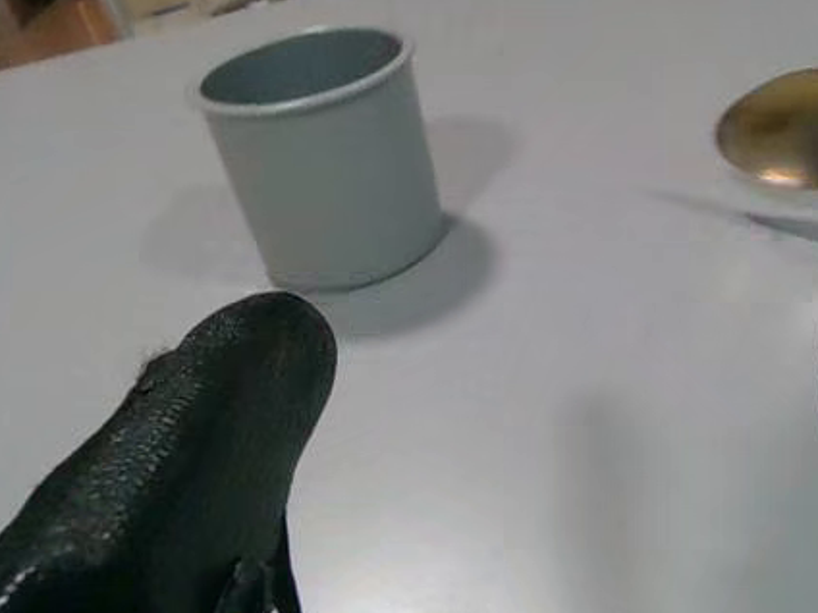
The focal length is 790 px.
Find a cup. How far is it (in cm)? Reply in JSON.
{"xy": [313, 112], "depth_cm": 25.9}
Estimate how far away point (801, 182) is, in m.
0.259
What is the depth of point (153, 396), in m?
0.072
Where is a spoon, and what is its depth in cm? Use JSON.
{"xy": [815, 128], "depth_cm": 25.1}
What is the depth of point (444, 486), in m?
0.225
